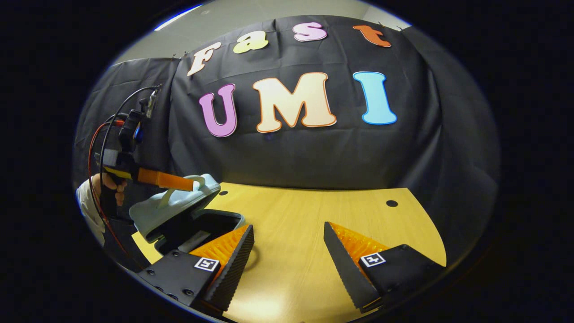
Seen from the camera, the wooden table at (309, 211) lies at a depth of 56.4 centimetres.
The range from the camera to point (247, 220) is 52.8 centimetres.
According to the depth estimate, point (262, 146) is 71.3 centimetres from the camera.
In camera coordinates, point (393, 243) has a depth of 29.0 centimetres.
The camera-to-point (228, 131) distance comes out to 71.4 centimetres.
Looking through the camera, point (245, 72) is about 61.2 centimetres away.
